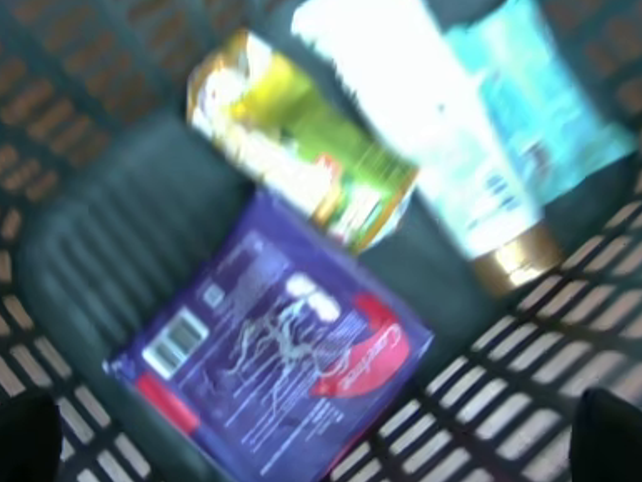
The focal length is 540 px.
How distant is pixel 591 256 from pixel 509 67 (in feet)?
0.389

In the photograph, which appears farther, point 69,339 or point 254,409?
point 69,339

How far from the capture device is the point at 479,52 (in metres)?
0.318

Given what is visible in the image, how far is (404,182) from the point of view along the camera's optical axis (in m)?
0.287

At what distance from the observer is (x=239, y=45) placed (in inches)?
11.62

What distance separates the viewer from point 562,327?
0.879ft

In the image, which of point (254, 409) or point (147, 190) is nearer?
point (254, 409)

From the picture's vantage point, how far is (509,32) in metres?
0.319

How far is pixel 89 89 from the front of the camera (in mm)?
265

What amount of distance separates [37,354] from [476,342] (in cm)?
24.4

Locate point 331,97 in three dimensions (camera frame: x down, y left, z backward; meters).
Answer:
(-0.091, -0.006, -0.343)

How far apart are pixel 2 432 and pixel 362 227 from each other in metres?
0.224

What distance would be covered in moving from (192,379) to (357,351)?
0.275ft

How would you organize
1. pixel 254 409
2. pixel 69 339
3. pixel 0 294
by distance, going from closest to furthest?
1. pixel 254 409
2. pixel 0 294
3. pixel 69 339

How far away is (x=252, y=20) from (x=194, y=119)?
0.075m

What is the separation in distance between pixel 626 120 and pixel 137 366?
32.2cm

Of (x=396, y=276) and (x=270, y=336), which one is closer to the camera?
(x=270, y=336)

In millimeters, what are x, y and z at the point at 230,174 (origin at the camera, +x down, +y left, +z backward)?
(-42, 56, -336)

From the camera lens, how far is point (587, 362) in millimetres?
233

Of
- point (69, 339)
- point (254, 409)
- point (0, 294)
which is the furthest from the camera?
point (69, 339)

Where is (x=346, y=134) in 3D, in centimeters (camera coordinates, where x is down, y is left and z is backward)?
(-5.7, -1.3, -28.9)

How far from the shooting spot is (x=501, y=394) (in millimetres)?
259

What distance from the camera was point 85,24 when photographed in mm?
229
